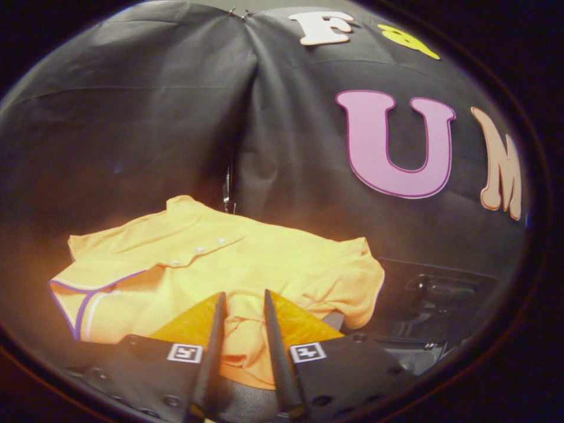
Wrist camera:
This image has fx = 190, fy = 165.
For this image, determine the depth of the spot at (x=204, y=144). -> 44.8 cm
camera to the black booth cloth near (x=134, y=135) distance pls -> 31.0 cm
distance from camera to the spot at (x=318, y=165)? -> 50.2 cm
